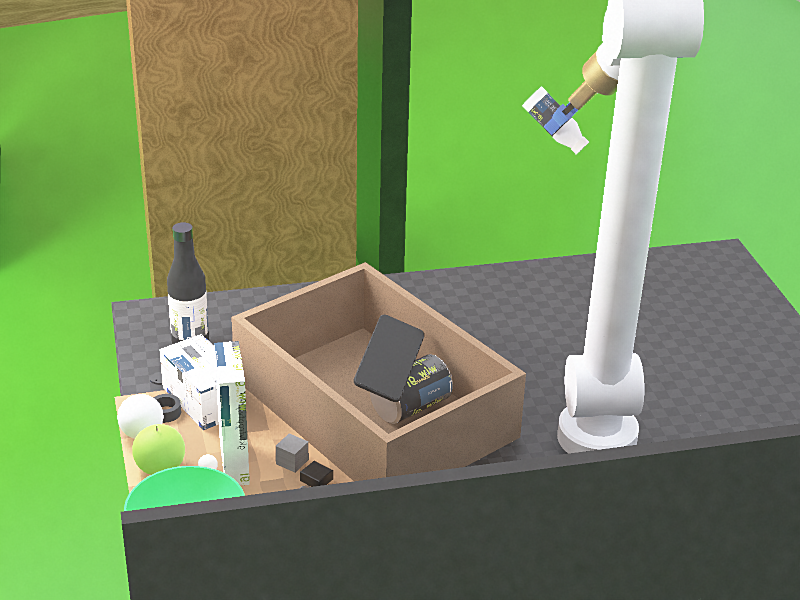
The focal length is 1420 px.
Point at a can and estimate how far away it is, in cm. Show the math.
Pixel: (417, 390)
Edges: (374, 407), (449, 370)
Size in the image = sqrt((449 - 374)^2 + (407 - 370)^2) = 84 px
Real size: about 12.7 cm
Distance = focal length * real size / size in the image = 1420 * 12.7 / 84 = 214.7 cm
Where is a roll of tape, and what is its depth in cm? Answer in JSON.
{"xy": [169, 402], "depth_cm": 217.5}
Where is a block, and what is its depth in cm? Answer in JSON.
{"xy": [316, 474], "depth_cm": 202.8}
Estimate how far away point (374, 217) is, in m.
3.703
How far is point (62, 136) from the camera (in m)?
4.618
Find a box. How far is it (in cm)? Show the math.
Pixel: (192, 378)
Edges: (186, 340), (191, 417)
Size in the image = sqrt((191 - 186)^2 + (417 - 340)^2) = 77 px
Real size: about 12.1 cm
Distance = focal length * real size / size in the image = 1420 * 12.1 / 77 = 223.1 cm
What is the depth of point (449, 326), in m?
2.169
